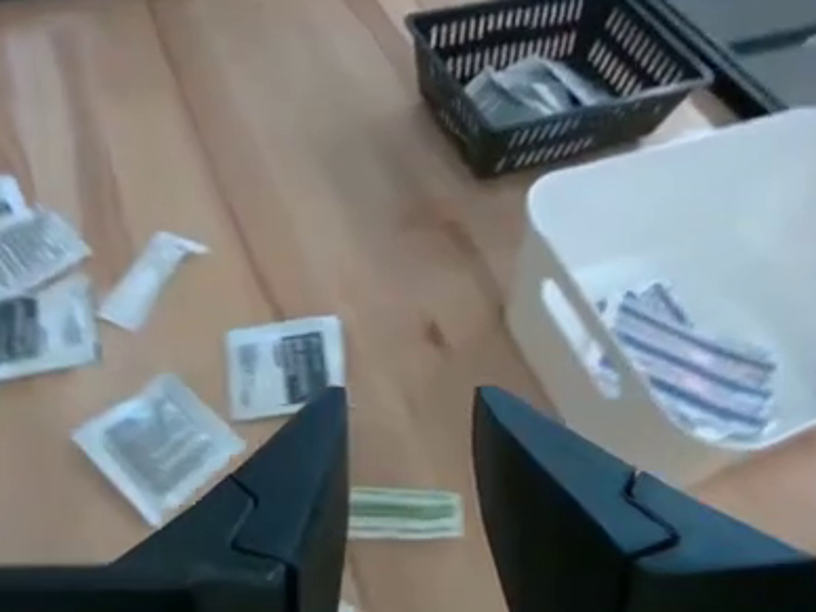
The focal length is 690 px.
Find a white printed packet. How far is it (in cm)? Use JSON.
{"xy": [287, 354], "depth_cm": 33.3}
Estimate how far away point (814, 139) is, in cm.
34.8
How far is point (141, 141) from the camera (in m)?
0.414
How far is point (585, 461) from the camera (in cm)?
7.8
